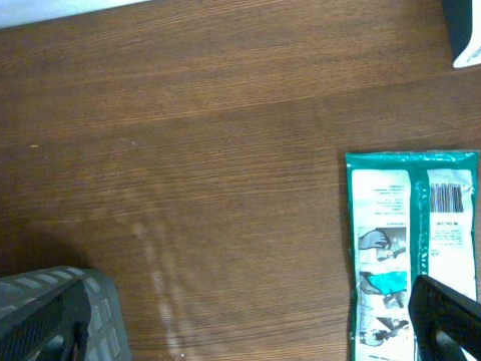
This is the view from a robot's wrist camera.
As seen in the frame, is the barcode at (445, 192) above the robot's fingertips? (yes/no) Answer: yes
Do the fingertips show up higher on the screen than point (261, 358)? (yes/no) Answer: yes
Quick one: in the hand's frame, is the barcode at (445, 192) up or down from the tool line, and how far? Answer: 9.1 centimeters down
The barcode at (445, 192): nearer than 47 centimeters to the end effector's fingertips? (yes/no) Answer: yes
